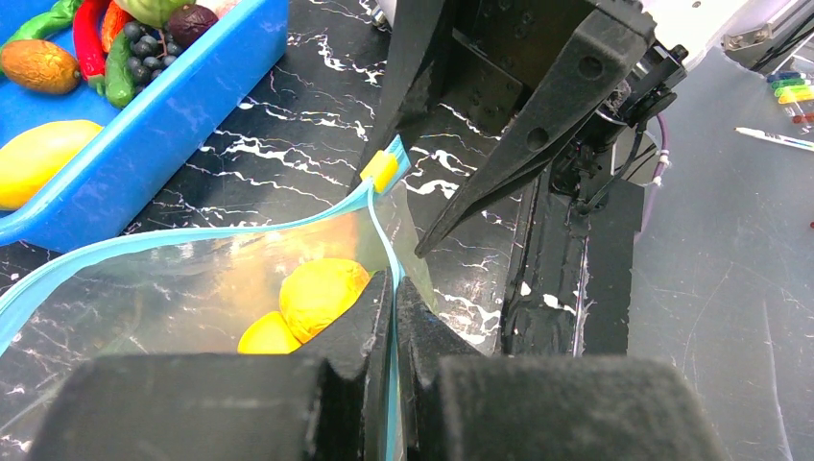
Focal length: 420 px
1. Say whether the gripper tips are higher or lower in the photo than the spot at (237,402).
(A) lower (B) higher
B
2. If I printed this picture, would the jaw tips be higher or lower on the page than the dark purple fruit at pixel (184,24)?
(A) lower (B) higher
A
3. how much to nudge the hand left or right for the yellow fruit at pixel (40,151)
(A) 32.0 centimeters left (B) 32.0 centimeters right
A
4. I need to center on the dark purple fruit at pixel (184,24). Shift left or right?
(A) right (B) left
B
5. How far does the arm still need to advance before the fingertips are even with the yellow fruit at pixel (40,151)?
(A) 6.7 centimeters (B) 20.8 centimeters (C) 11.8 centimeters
B
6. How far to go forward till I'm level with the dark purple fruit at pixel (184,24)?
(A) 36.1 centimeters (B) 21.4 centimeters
A
